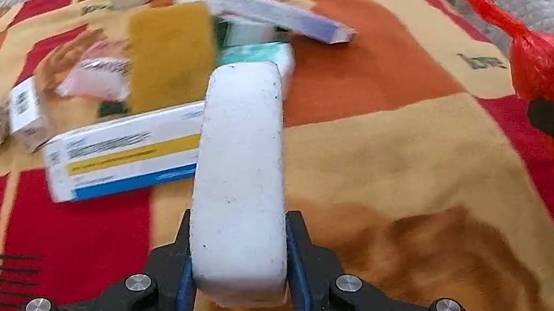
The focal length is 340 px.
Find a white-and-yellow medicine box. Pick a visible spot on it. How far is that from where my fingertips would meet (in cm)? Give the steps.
Where the fingertips would meet: pixel (241, 228), depth ≈ 13.1 cm
White-and-yellow medicine box: pixel (121, 160), depth ≈ 19.9 cm
Ahead = object depth - fingertip depth = 19.9 - 13.1 = 6.8 cm
Right of the fingertips ≈ -7.5 cm
Down from the fingertips ≈ -2.3 cm
Straight-line distance = √(ahead² + right² + down²) = √(6.8² + (-7.5)² + (-2.3)²) = 10.4 cm
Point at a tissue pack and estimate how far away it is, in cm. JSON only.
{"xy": [258, 53], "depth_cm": 25.7}
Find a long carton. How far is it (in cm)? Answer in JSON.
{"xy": [278, 15], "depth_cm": 27.0}
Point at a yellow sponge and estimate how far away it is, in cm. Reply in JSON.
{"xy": [168, 53], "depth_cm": 22.4}
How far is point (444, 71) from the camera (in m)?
0.250
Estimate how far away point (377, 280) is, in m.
0.154
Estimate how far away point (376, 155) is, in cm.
20.8
